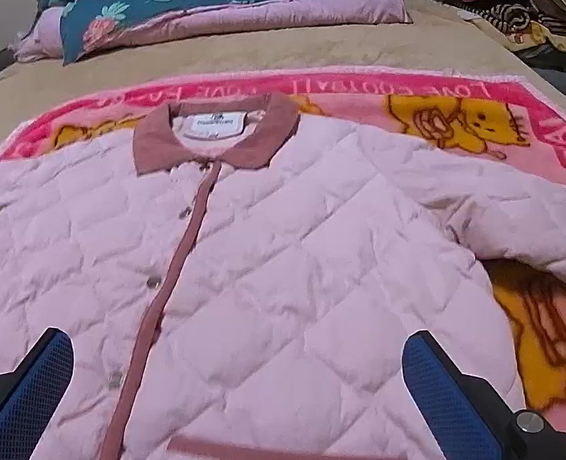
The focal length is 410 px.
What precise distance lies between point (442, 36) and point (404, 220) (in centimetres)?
93.4

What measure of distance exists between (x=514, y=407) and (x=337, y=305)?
0.490 ft

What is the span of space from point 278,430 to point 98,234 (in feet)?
0.890

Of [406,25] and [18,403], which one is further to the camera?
[406,25]

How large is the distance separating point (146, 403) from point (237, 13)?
4.024 ft

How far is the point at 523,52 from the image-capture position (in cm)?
131.3

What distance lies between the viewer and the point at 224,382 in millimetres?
249

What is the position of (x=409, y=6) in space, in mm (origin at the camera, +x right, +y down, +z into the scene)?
(524, -877, 1392)

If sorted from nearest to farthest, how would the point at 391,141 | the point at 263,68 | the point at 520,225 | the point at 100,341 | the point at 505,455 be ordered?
the point at 505,455, the point at 100,341, the point at 520,225, the point at 391,141, the point at 263,68

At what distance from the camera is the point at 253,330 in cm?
28.1

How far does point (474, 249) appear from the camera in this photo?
1.086ft

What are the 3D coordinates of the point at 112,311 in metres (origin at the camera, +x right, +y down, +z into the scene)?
(-0.135, 0.066, 0.301)

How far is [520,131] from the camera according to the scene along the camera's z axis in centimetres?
54.3

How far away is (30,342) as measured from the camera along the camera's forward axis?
27.2 cm

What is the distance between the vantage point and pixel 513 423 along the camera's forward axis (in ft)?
0.220

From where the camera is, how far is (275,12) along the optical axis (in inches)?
45.85

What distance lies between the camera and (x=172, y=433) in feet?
0.722

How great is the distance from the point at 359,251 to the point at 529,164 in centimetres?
31.6

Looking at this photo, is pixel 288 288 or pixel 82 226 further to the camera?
pixel 82 226

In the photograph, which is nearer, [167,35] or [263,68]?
[263,68]

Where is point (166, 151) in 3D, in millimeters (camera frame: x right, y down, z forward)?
(-148, -101, 499)

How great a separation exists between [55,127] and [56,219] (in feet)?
1.159

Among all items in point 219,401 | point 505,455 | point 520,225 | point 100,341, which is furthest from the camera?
point 520,225
